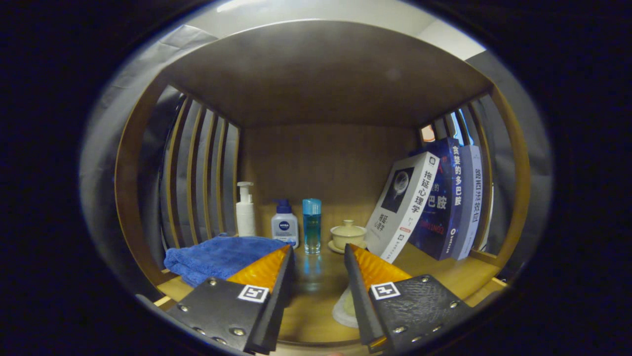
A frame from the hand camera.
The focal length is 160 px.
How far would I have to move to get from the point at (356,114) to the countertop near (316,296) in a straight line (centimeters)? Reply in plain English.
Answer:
Going straight from the point at (356,114) to the countertop near (316,296) covers 43.3 centimeters.
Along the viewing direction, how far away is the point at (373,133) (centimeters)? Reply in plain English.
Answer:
Seen from the camera, the point at (373,133) lies at a depth of 42.5 centimeters.
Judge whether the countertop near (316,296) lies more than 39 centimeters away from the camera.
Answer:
No.
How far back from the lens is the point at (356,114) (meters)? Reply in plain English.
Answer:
From where the picture was taken, the point at (356,114) is about 0.359 meters away.
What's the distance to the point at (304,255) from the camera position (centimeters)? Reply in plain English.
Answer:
The point at (304,255) sits 33.0 centimeters from the camera.
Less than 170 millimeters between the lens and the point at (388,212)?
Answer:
No.
